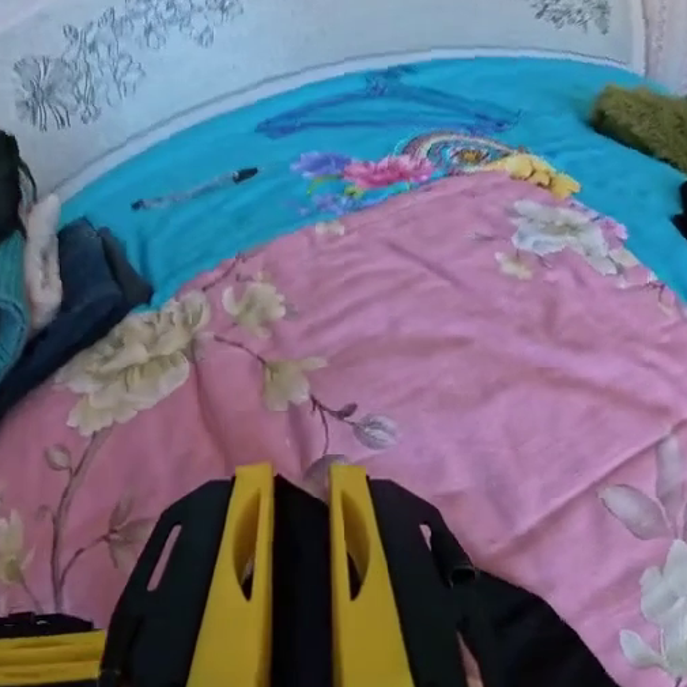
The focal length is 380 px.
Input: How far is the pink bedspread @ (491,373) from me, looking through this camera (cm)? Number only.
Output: 25.3
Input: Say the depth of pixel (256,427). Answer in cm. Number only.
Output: 24.9
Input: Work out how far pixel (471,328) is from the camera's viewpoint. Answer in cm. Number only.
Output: 28.1
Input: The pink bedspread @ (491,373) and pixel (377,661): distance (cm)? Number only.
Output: 22.7
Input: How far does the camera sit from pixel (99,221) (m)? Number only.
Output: 0.516
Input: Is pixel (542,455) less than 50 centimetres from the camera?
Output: Yep.
